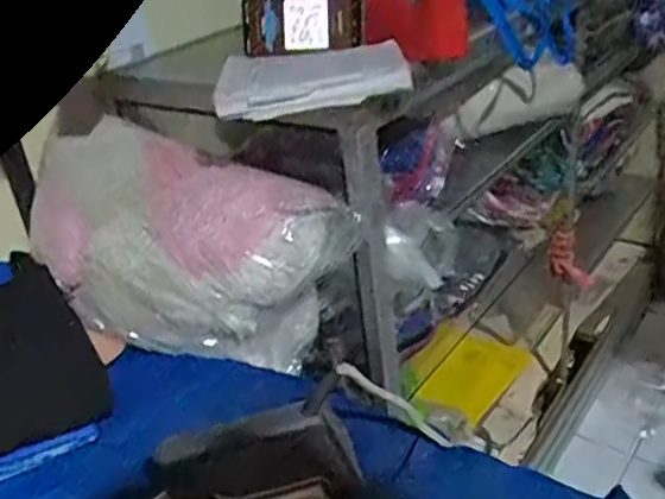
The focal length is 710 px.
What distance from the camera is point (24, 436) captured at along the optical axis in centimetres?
74.1

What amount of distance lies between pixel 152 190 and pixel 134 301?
0.132 metres

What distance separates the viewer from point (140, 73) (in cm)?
102.0

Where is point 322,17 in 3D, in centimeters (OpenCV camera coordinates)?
(-1.3, -30.5, 93.0)

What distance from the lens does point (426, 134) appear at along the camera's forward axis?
1185 millimetres

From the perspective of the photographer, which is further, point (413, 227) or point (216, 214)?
point (413, 227)

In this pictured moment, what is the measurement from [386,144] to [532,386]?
97.0 cm

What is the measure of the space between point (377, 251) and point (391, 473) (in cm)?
26.5

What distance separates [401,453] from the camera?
68.0 centimetres

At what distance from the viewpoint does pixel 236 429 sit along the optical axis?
652 mm

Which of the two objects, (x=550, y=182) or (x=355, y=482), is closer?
(x=355, y=482)

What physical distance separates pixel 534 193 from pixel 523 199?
0.034 m

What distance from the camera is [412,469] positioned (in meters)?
0.669

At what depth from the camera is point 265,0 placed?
95.6 cm

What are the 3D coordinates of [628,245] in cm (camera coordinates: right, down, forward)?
(98.2, -1.4, 234.4)

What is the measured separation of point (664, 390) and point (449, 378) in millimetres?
627

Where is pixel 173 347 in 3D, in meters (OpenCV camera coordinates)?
(-0.188, 0.116, 0.839)

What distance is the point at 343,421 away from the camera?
708 millimetres

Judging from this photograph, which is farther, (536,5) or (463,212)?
(463,212)

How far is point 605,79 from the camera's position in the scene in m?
1.639

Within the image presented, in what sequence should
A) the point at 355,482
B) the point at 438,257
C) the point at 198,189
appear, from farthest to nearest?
the point at 438,257
the point at 198,189
the point at 355,482

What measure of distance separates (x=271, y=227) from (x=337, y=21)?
1.087ft

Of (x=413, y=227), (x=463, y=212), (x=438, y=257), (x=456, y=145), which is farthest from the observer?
(x=463, y=212)
